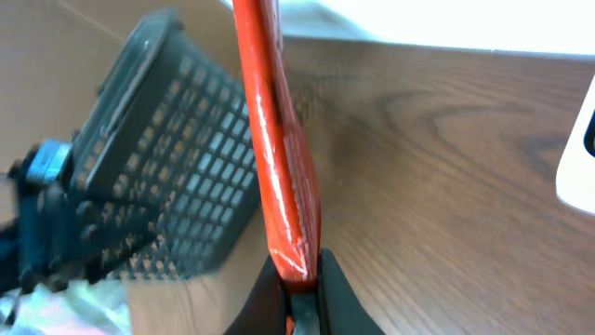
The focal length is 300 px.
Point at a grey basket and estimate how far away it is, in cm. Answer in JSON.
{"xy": [162, 145], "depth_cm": 40.4}
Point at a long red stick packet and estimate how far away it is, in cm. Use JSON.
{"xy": [288, 182], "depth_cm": 7.4}
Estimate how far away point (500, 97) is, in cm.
33.2
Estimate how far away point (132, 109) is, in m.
0.356
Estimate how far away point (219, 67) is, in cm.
42.6
